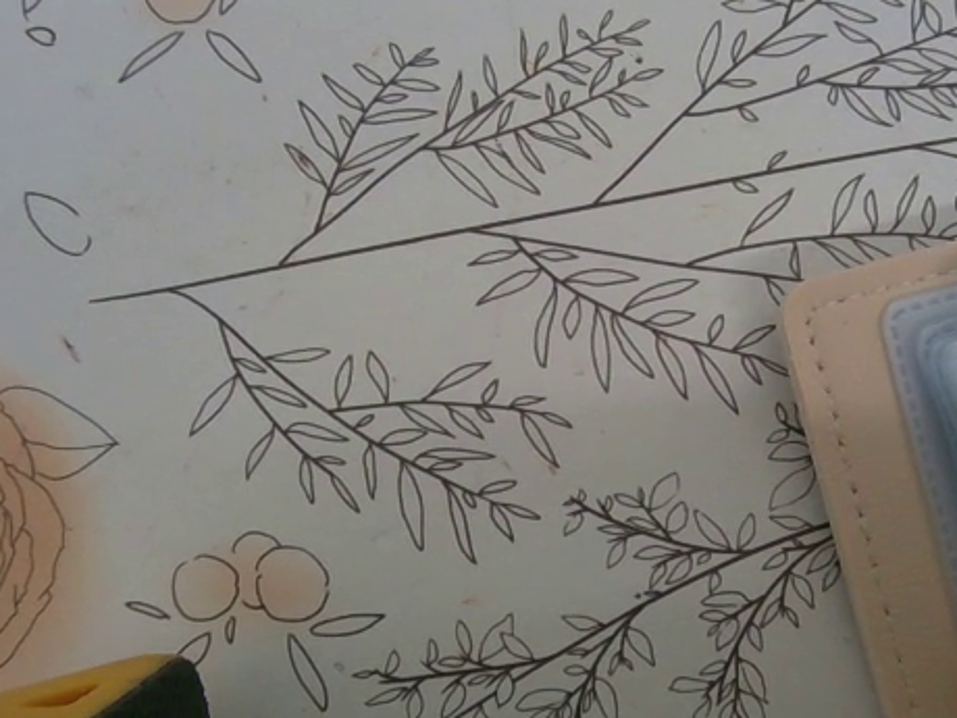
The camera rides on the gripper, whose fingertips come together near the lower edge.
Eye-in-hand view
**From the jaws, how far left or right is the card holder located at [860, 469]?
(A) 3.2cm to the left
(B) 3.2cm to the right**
B

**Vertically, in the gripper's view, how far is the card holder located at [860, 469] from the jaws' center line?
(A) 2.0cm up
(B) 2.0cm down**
A

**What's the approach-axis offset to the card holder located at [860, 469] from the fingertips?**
1.6cm

